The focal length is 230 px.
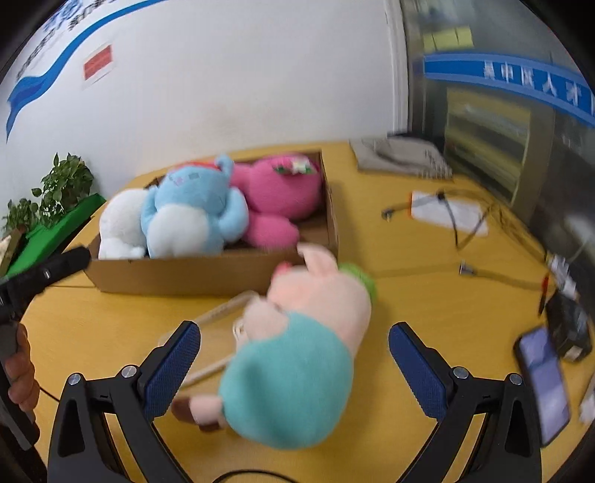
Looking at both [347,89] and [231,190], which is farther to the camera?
[347,89]

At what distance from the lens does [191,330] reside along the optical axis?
0.318 feet

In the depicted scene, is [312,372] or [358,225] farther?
[358,225]

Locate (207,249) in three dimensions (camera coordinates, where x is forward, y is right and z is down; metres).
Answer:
(0.291, -0.117, -0.009)

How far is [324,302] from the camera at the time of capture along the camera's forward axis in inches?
6.89

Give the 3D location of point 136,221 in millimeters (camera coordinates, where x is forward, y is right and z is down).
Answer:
(312, -263, -57)

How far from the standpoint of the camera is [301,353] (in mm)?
140

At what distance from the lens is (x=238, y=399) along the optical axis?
0.12 meters

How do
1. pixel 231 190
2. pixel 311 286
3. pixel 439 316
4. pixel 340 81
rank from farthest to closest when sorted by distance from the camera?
pixel 340 81
pixel 231 190
pixel 439 316
pixel 311 286

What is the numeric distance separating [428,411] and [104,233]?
1.521 feet

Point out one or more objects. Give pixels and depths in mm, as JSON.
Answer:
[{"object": "counter", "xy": [428, 297], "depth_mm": 263}]

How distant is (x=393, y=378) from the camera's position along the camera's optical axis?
0.638 ft

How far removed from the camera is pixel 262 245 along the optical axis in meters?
0.34

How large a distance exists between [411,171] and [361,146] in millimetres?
222

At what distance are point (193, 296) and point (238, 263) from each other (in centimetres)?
11.5

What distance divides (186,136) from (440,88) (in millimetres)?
1095

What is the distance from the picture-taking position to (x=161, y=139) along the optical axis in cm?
84.4

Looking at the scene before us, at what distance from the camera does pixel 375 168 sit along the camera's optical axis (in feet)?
1.89
